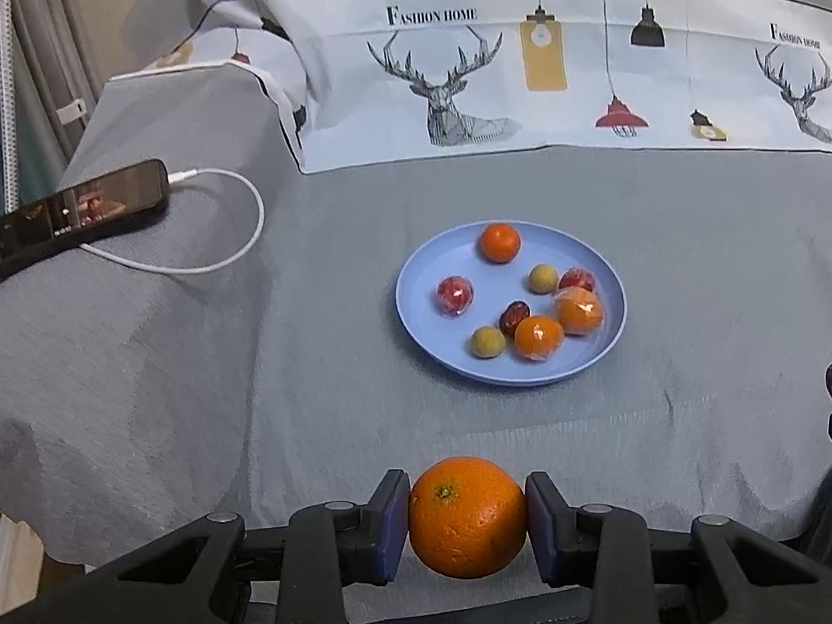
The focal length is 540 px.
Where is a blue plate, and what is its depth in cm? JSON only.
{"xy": [451, 251], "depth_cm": 49.9}
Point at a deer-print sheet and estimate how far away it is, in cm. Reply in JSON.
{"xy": [523, 57], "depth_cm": 67.0}
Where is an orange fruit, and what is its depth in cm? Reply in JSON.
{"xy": [468, 508], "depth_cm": 12.9}
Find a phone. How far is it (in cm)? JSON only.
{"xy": [124, 200], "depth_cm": 30.6}
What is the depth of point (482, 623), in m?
0.325
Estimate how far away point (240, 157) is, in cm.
42.3
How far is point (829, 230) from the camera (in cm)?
54.7
